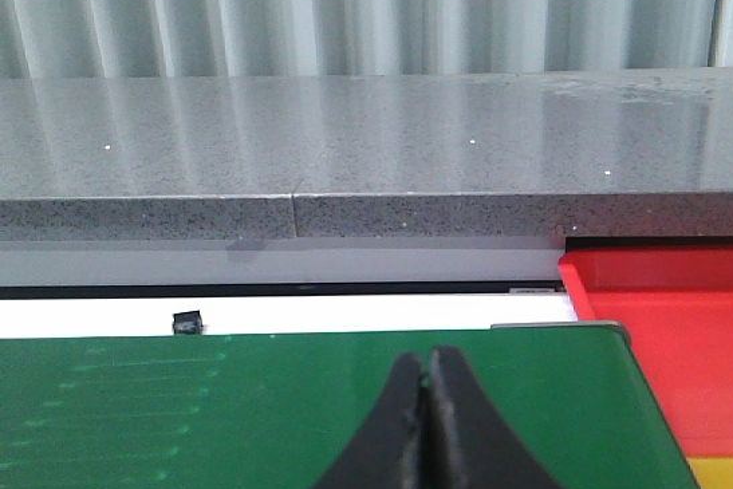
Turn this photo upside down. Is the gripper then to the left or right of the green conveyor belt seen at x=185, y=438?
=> Left
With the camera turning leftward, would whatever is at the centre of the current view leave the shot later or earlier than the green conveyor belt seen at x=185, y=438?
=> Earlier
